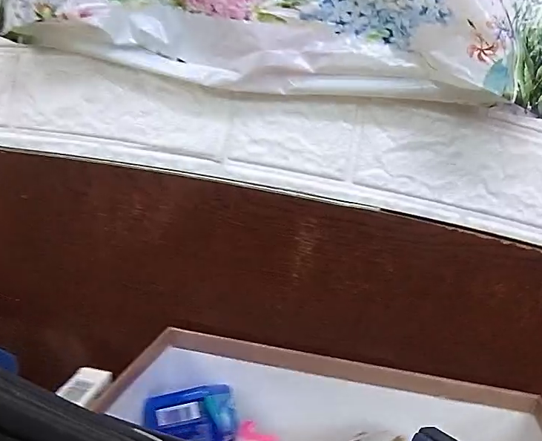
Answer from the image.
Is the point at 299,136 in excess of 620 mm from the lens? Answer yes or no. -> no
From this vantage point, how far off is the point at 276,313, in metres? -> Around 0.414 m.
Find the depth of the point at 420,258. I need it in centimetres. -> Its depth is about 39.4 cm.
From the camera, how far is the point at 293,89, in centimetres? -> Around 40.8 cm.
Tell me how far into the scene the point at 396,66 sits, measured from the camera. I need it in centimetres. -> About 38.7 cm from the camera.
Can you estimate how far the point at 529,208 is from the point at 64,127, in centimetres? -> ~39.0 cm
